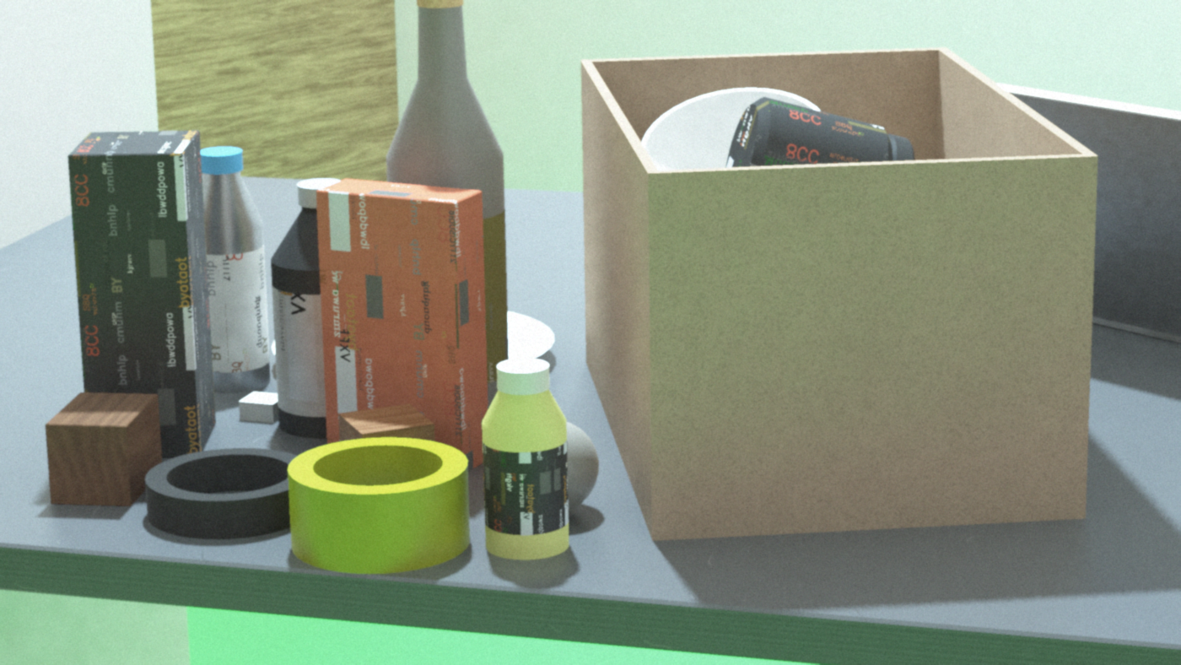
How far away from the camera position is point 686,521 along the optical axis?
158.8 cm

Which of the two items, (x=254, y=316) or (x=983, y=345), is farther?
(x=254, y=316)

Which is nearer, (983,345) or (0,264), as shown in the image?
(983,345)

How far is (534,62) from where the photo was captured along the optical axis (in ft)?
19.08

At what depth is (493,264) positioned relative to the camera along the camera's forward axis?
1750mm

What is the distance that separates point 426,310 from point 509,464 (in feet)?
0.58

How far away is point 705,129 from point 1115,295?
348 mm

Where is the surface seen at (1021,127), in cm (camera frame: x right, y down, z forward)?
(27.0, -12.8, 169.4)

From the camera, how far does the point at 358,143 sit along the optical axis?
6042mm

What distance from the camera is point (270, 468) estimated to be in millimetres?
1678

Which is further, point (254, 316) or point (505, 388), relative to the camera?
point (254, 316)

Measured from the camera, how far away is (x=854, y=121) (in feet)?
5.64

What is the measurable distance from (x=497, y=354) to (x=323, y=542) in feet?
0.85

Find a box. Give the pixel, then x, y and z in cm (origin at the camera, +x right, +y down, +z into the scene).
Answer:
(405, 305), at (-11.6, -1.7, 169.5)

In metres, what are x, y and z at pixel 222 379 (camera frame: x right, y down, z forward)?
(-0.257, 0.033, 1.891)

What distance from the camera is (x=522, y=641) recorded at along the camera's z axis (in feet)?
12.39

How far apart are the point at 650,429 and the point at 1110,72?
3.48 m

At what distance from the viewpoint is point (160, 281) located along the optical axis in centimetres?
172.2
